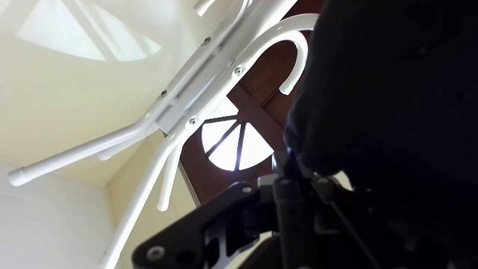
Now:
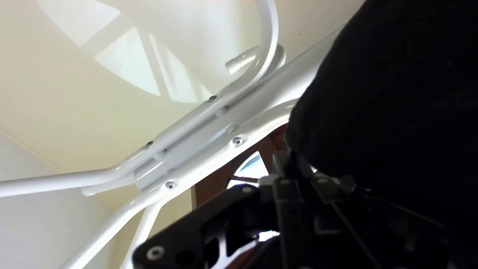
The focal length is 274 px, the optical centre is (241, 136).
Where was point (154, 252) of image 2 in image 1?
on the gripper
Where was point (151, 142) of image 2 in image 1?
[165, 91]
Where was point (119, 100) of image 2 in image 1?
[63, 75]
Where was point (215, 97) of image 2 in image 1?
[209, 38]
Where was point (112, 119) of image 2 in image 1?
[63, 97]
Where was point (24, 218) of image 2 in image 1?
[12, 218]
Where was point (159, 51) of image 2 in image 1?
[88, 11]
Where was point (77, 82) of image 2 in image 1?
[8, 66]
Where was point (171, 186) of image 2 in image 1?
[194, 121]
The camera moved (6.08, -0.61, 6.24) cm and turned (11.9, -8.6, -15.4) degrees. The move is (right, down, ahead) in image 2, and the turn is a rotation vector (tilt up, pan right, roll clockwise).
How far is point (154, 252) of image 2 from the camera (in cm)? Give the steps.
Match in image 1: it moves with the camera, so can't triangulate
Estimated depth ~ 8.5 cm
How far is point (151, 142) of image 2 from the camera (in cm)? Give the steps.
Match in image 1: (165, 91)
Lens distortion: small
Without the rotation = (165, 91) rotated by (-11.9, 8.6, 15.4) degrees = (215, 136)
Disparity in x = 215 - 151 = 64 px
Pixels from centre = 215 - 241 = -26 px
Depth = (focal length * move right - pixels from centre * move ahead) / disparity = (274 * 6.08 - (-26) * 6.24) / 64 = (1665.92 - (-162.24)) / 64 = 1828.16 / 64 = 28.6 cm
